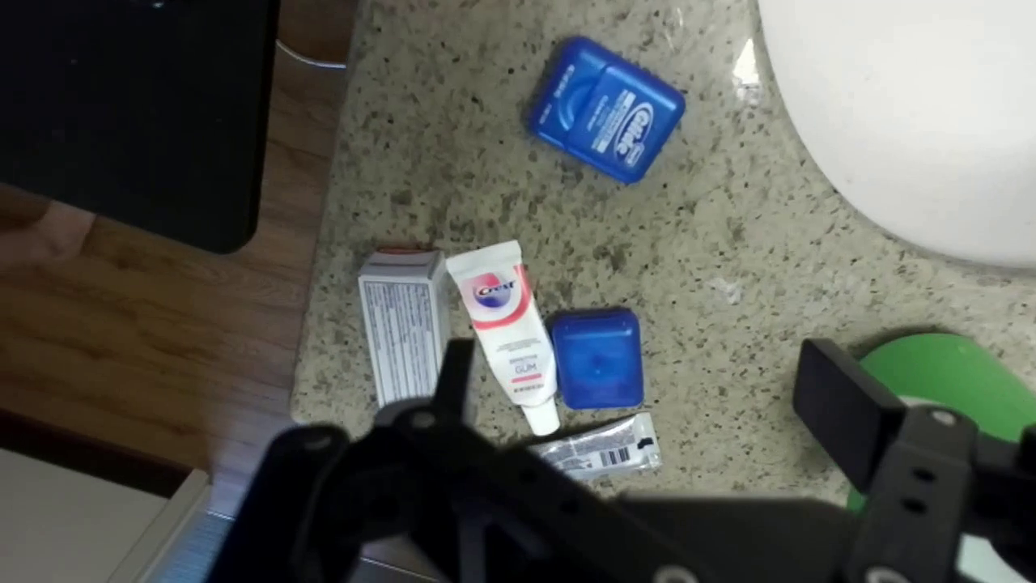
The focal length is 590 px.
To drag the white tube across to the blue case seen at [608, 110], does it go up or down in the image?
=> up
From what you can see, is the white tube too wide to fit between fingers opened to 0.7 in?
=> yes
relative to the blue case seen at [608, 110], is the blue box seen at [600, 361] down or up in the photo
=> down
